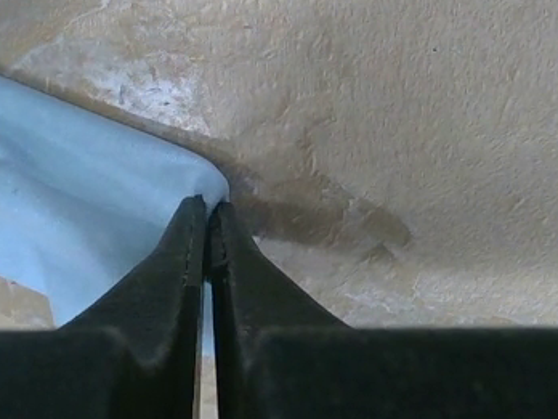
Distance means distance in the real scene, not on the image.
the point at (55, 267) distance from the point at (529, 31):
12.2 centimeters
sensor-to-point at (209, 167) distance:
14.3 centimeters
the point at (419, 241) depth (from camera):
14.7 centimeters
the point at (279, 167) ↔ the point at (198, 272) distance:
4.6 centimeters
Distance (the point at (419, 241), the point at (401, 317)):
2.2 centimeters
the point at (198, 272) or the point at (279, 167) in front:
the point at (198, 272)
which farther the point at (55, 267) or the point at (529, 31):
the point at (55, 267)
